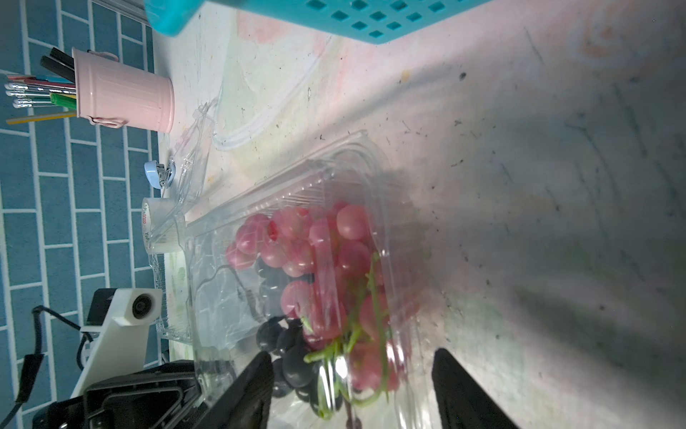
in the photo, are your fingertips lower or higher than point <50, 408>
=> higher
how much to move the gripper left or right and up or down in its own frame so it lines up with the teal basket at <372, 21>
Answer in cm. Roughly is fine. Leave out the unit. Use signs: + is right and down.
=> [1, -12]
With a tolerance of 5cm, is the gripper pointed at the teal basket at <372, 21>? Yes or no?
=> no
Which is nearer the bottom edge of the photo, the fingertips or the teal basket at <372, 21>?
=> the fingertips
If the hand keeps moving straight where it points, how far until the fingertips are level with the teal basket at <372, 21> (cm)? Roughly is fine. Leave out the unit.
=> 8
